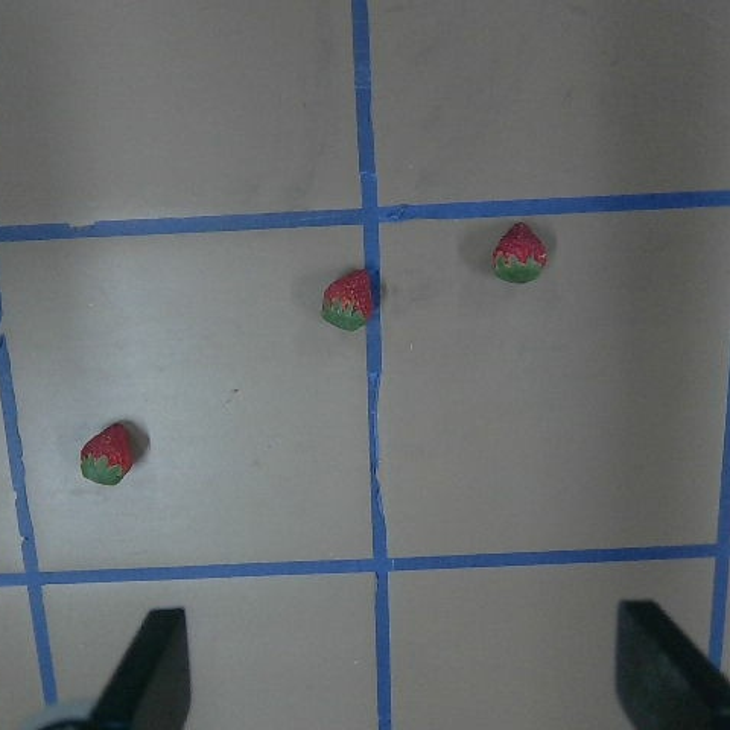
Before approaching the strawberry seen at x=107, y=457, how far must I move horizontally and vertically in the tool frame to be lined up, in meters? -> 0.164 m to the left, 0.028 m down
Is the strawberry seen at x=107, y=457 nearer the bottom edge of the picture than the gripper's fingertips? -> no
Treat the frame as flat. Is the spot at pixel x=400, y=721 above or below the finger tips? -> below
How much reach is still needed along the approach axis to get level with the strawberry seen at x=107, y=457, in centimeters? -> 28.1 cm
